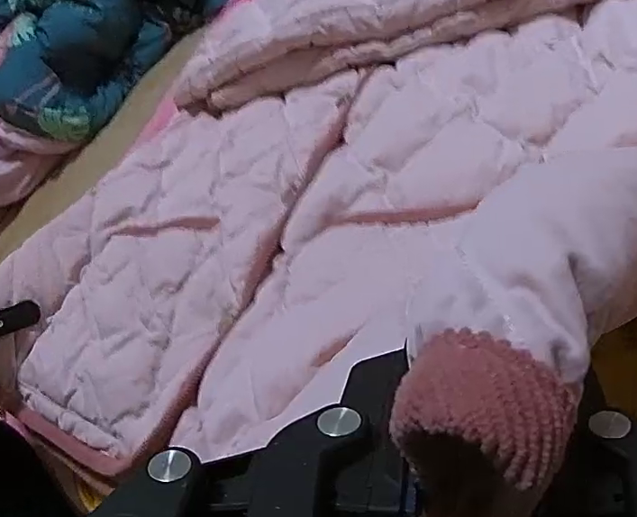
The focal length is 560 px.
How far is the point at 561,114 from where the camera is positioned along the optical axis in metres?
0.257

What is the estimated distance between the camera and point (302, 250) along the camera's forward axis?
30.9 cm

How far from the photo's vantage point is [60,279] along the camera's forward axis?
17.92 inches

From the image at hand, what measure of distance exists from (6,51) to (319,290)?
3.273ft

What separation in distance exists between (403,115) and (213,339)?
0.590ft

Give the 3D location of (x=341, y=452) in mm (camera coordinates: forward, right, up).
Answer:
(80, 2, -29)

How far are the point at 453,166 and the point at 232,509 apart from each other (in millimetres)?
235

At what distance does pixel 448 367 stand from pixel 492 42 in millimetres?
323

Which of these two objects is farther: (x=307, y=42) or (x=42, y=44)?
(x=42, y=44)

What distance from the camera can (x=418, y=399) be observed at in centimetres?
7.7

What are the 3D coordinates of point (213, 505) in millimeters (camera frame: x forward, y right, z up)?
(78, -18, -38)

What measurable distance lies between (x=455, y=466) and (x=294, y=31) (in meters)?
0.429

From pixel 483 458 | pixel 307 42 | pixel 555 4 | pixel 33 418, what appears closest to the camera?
pixel 483 458

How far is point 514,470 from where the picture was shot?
0.070 metres

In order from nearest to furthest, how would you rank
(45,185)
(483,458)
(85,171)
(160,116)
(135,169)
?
(483,458), (135,169), (160,116), (85,171), (45,185)

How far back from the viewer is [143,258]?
0.400 meters

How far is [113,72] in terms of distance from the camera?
104.6 cm

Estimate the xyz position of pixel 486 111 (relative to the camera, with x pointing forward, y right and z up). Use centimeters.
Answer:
(29.4, 9.4, 8.3)

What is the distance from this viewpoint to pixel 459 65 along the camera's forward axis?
342 millimetres

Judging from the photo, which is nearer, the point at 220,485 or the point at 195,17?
the point at 220,485

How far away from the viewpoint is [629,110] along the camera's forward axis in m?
0.227

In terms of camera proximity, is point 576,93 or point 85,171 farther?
point 85,171

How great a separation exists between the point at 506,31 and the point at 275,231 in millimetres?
207
